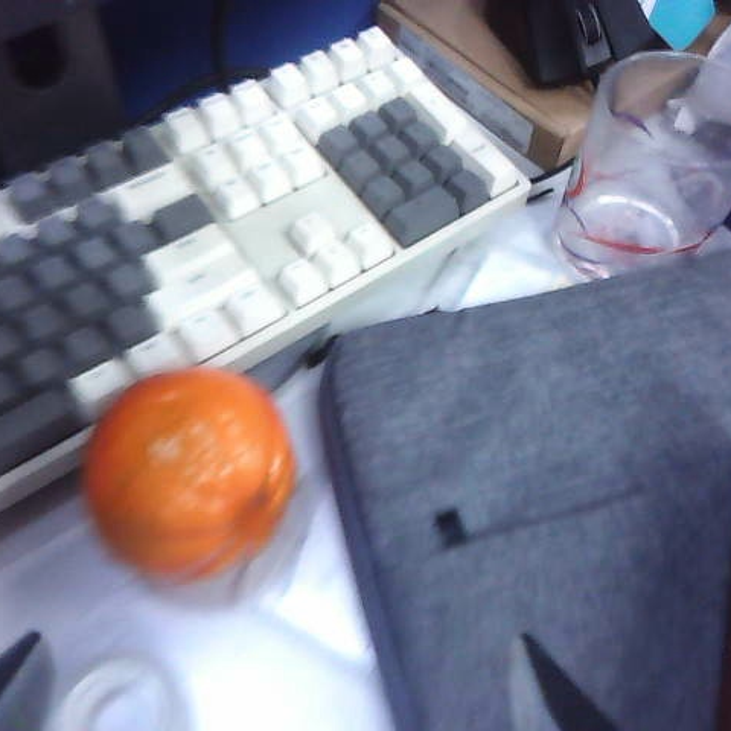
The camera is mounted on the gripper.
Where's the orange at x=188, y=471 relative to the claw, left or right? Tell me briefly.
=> Left, as far as I can tell.
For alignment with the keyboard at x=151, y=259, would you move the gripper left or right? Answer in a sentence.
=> For the keyboard at x=151, y=259, it's left.
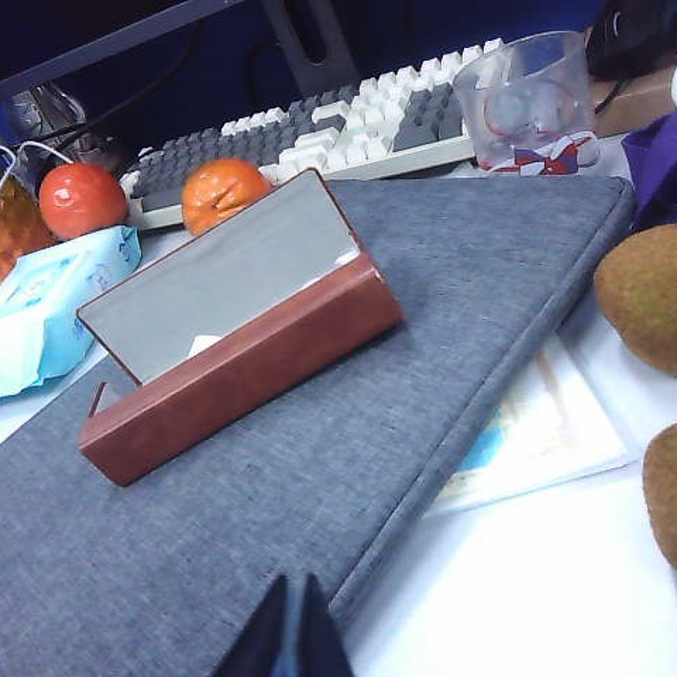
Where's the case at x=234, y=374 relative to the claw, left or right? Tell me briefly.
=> Left, as far as I can tell.
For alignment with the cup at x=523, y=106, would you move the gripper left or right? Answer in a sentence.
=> For the cup at x=523, y=106, it's right.
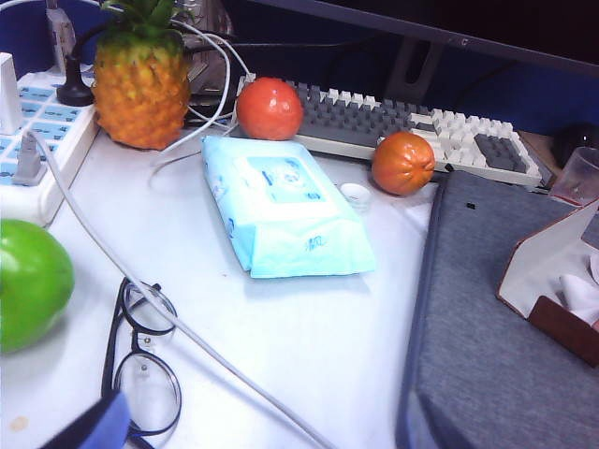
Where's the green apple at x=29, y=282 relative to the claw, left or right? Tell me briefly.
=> Left, as far as I can tell.
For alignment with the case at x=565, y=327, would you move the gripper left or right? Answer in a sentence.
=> For the case at x=565, y=327, it's right.
